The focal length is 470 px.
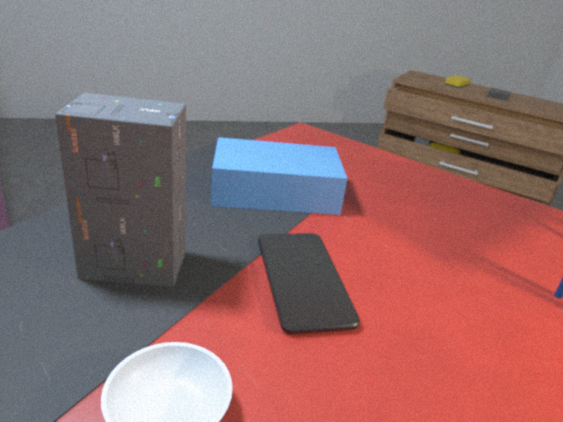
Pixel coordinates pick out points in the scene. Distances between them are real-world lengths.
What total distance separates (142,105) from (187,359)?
22.4 centimetres

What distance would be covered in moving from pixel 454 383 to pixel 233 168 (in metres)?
0.349

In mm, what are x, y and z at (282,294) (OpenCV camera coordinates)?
(1, 82, 465)

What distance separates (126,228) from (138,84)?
100.24 inches

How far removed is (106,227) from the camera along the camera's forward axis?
0.435 m

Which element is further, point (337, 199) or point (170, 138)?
point (337, 199)

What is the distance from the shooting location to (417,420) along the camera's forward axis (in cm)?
36.4

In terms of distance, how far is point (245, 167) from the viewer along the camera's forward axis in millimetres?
600

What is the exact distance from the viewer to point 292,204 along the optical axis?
0.621 metres

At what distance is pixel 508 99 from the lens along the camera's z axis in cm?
203.4

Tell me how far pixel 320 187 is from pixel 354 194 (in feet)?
0.337

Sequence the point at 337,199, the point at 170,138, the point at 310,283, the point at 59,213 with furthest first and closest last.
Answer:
the point at 337,199, the point at 59,213, the point at 310,283, the point at 170,138

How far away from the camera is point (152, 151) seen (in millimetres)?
398

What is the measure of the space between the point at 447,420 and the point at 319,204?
0.319 meters

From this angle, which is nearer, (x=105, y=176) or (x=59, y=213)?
(x=105, y=176)

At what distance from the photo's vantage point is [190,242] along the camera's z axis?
21.28 inches

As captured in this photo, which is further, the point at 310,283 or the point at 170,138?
the point at 310,283

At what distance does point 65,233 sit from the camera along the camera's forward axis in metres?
0.531

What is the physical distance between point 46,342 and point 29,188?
186.0cm

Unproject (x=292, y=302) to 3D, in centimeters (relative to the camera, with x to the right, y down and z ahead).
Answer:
(1.1, 8.9, 45.5)

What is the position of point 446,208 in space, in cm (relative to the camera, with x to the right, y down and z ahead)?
(24.2, -0.3, 68.5)

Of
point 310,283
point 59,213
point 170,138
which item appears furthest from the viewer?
point 59,213

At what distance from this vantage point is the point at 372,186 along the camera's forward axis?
72.6 centimetres
